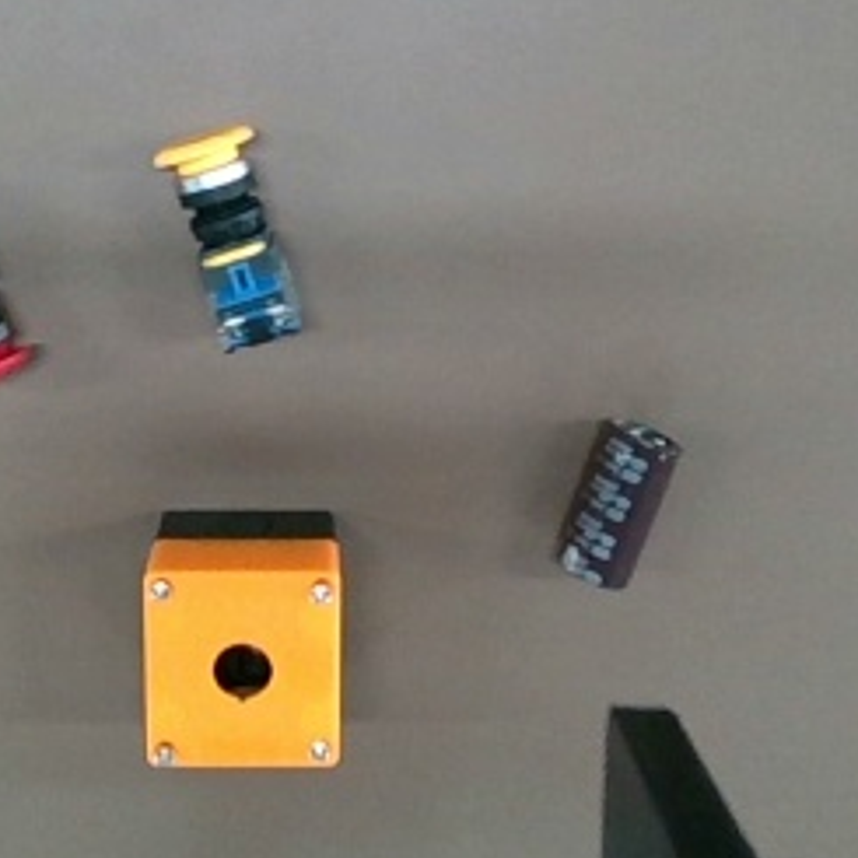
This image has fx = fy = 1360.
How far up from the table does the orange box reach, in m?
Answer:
0.063m
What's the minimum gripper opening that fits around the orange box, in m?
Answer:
0.072m
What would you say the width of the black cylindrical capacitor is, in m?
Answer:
0.033m
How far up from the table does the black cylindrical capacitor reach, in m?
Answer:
0.029m
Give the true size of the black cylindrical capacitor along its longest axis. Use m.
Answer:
0.065m
